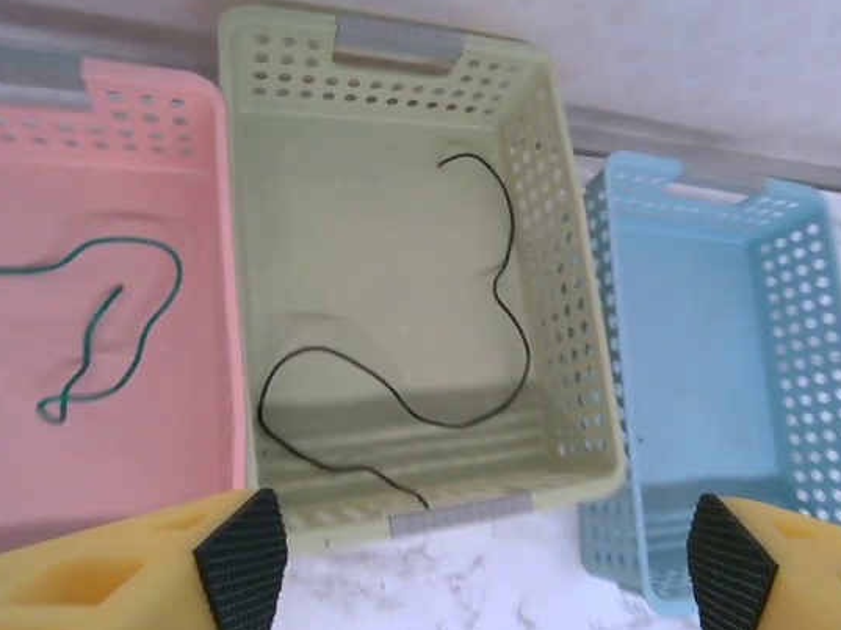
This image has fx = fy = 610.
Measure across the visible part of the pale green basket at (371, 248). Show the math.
Actual span ≈ 29.9 cm
Opposite edges: (405, 24), (440, 527)
Span in the image = √((440 - 405)² + (527 - 24)²) = 504 px
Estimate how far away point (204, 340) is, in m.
0.361
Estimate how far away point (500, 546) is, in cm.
40.7
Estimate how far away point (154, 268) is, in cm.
35.9
